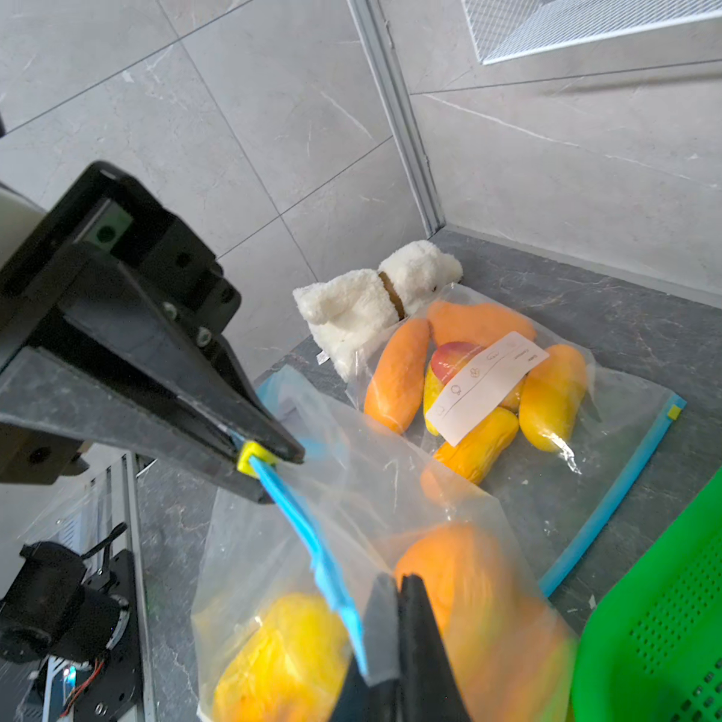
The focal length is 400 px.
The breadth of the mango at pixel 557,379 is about 0.056 meters.
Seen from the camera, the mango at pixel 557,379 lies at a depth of 0.406 meters.
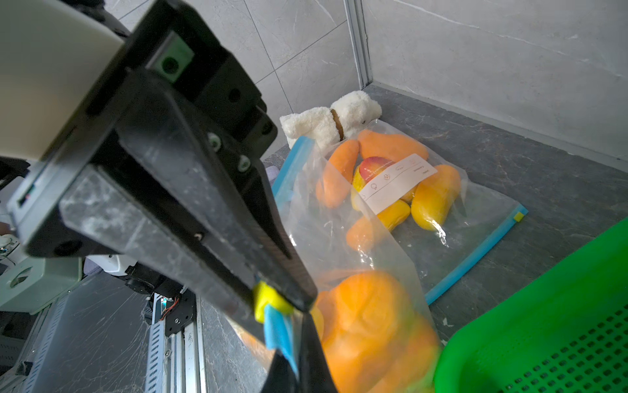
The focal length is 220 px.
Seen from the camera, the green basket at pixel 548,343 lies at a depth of 0.232 meters.
